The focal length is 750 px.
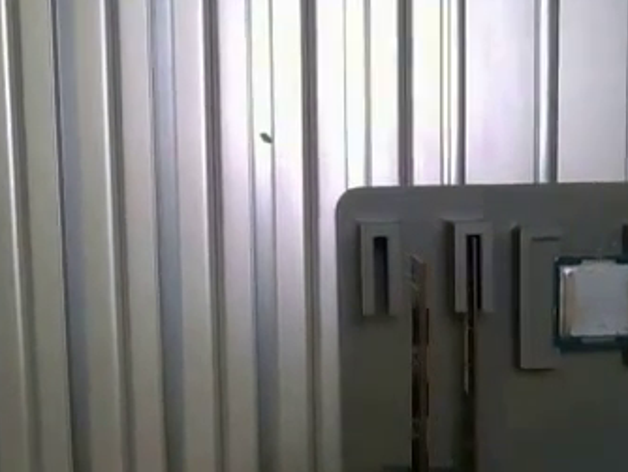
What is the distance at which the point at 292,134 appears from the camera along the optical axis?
0.311 meters

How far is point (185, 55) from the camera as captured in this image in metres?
0.311

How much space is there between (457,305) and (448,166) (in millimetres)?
62

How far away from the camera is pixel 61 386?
0.316 metres

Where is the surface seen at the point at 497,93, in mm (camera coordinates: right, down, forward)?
(76, -59, 308)

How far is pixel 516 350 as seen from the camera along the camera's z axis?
11.73 inches

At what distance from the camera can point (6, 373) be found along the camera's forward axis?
1.037 feet

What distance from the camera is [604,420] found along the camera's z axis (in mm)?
299

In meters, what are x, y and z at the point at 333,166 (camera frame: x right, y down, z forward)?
(0.009, -0.028, 0.311)

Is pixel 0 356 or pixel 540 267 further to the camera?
pixel 0 356

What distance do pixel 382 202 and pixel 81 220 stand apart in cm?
12.4

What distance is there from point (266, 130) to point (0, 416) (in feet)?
0.538

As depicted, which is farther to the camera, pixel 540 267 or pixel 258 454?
pixel 258 454

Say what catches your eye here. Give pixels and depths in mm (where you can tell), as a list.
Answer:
- small square chip (593, 299): 288 mm
- ram (420, 373)

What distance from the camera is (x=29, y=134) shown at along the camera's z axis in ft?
1.027

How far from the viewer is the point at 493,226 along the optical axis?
0.297 m

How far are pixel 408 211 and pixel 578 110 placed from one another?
0.084 metres
